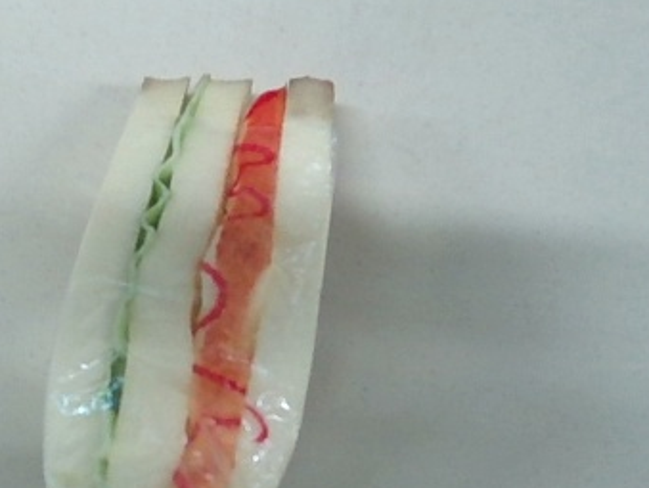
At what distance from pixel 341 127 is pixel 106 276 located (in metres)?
0.092

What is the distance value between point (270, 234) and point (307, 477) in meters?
0.113

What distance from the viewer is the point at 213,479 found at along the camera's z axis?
0.116 metres

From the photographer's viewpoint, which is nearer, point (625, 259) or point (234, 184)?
point (234, 184)

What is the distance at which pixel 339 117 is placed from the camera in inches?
8.07

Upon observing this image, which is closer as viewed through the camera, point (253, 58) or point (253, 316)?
point (253, 316)

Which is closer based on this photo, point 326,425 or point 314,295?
point 314,295

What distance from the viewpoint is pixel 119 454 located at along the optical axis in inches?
4.55

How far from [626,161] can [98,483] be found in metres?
0.167

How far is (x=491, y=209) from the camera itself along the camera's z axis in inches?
8.47

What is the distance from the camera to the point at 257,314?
5.17 inches

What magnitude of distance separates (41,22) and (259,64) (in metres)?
0.058

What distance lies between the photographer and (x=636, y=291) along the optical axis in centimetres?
22.5

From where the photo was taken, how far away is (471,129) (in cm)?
21.0

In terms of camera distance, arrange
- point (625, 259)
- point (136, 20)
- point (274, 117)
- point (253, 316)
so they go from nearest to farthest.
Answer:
point (253, 316)
point (274, 117)
point (136, 20)
point (625, 259)

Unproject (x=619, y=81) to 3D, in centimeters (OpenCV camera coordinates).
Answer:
(7.6, -4.2, 21.2)

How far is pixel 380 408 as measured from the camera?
224 millimetres

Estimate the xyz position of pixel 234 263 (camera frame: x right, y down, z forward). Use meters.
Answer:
(-0.017, 0.004, 0.135)

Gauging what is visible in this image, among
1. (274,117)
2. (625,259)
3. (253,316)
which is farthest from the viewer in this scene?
(625,259)

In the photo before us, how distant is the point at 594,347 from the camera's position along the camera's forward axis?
0.227 m

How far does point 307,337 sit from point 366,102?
9.1 centimetres

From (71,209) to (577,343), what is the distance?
0.150 meters

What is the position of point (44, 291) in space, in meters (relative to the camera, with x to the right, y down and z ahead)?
(-0.081, 0.014, 0.205)
